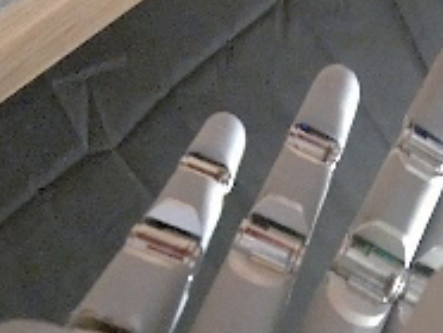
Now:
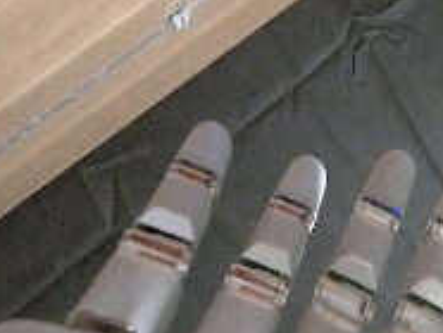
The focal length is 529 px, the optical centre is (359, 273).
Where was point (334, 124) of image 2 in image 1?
[331, 41]
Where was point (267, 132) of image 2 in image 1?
[257, 46]
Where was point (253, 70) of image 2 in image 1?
out of view
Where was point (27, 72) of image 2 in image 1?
out of view
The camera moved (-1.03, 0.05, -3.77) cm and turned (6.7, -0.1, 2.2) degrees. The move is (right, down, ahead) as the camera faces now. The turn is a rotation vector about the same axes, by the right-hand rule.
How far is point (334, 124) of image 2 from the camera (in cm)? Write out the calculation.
In image 1: (331, 41)
Lens distortion: small, but non-square pixels can throw off triangulation
Depth by eye ≈ 74.1 cm
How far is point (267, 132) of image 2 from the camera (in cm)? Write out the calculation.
In image 1: (257, 46)
Lens distortion: small, but non-square pixels can throw off triangulation
Depth by eye ≈ 72.8 cm
